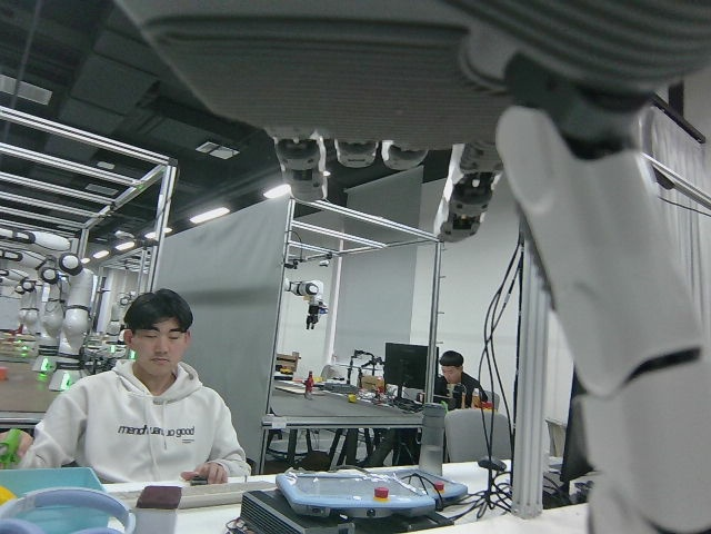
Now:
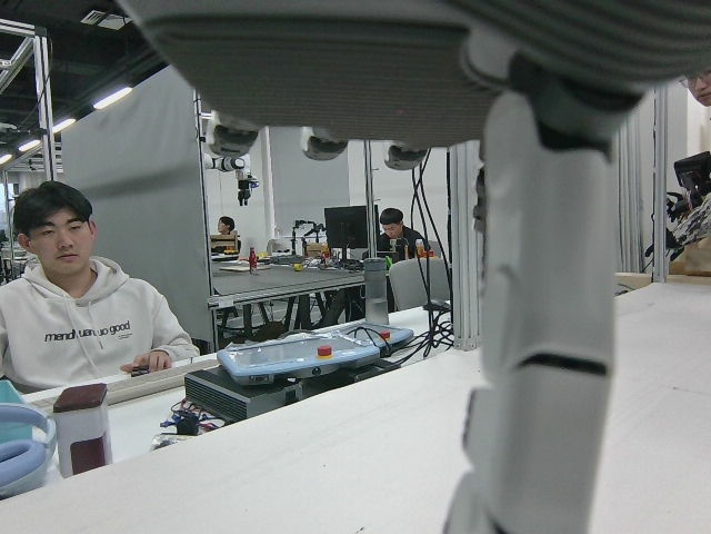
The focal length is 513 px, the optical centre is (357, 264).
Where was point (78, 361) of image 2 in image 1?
[142, 458]
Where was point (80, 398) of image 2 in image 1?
[159, 498]
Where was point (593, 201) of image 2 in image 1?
moved
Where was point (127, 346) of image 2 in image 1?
[187, 452]
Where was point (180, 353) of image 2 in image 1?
[234, 469]
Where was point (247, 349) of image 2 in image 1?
[305, 477]
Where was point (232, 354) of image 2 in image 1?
[291, 480]
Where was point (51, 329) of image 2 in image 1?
[126, 422]
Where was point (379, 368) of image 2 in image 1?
[432, 522]
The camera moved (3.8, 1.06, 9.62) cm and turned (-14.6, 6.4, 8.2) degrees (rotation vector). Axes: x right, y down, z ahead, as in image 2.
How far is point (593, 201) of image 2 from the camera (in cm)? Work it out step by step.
Same point in image 1: it moved, so can't triangulate
Estimated depth ≈ 7.3 cm
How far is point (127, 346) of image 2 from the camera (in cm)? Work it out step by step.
Same point in image 1: (187, 452)
Lens distortion: small
Corrected for the turn = (187, 452) rotated by (14.6, -6.4, -8.2) degrees = (153, 344)
Disparity in x = 153 - 127 = 26 px
Pixels from centre = 153 - 357 = -204 px
Depth = (focal length · move right - pixels from centre · move ahead) / disparity = (513 · 3.8 - (-204) · 9.62) / 26 = (1949.4 - (-1962.48)) / 26 = 3911.88 / 26 = 150.5 cm
